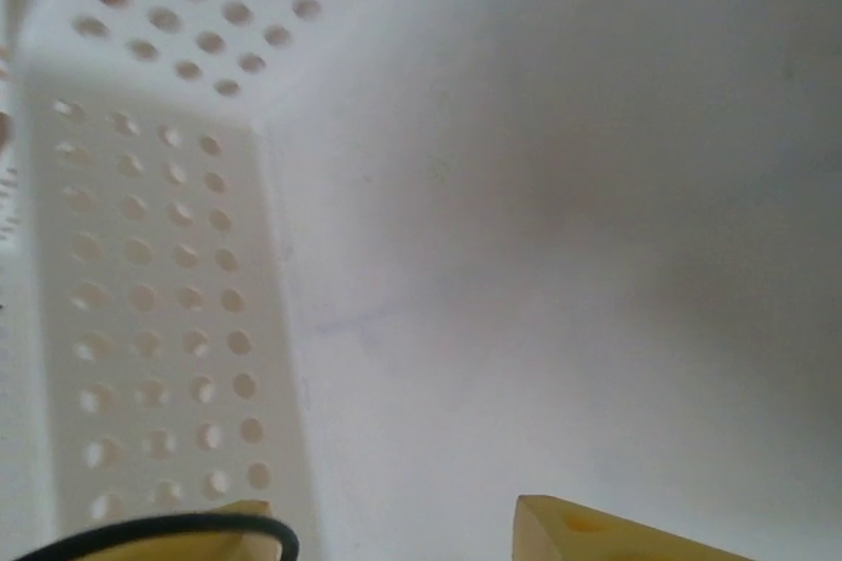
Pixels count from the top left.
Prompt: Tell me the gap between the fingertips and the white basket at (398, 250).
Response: ~96mm

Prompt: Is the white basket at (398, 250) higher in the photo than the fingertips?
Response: yes

